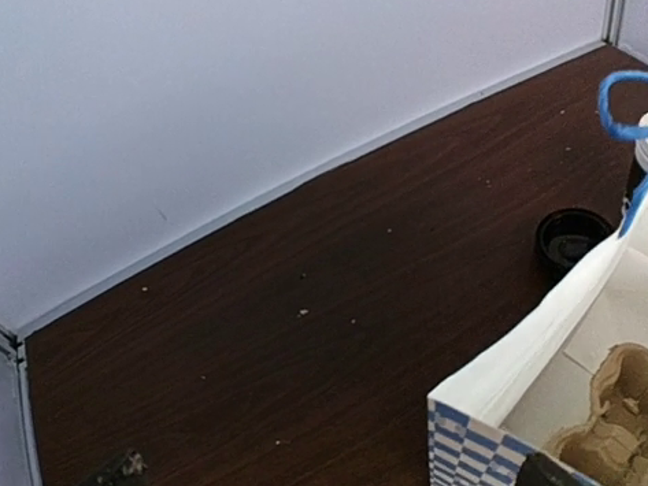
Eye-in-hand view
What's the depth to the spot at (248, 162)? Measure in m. I'd say 0.586 m.
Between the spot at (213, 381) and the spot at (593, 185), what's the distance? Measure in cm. About 50.7 cm.
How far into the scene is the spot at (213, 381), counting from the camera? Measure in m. 0.453 m.
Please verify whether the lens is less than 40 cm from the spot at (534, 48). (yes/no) No.
